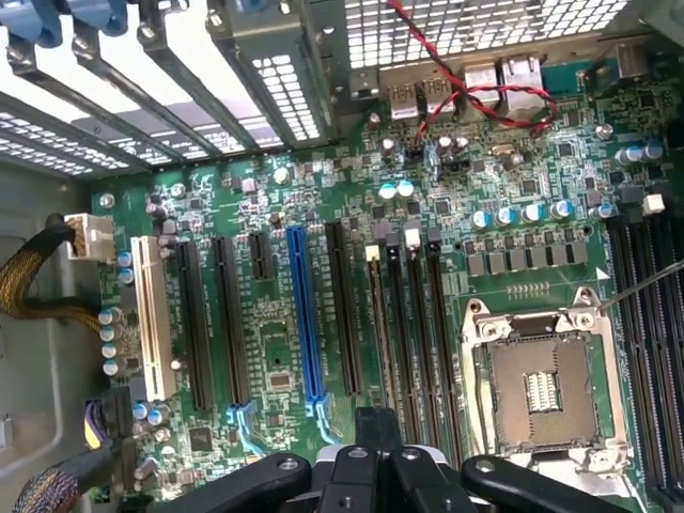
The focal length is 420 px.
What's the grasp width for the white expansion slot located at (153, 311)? The white expansion slot located at (153, 311) measures 1.4 cm across.
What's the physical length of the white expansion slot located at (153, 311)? The length of the white expansion slot located at (153, 311) is about 8.5 cm.
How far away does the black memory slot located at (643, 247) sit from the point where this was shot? The camera is separated from the black memory slot located at (643, 247) by 21.0 cm.
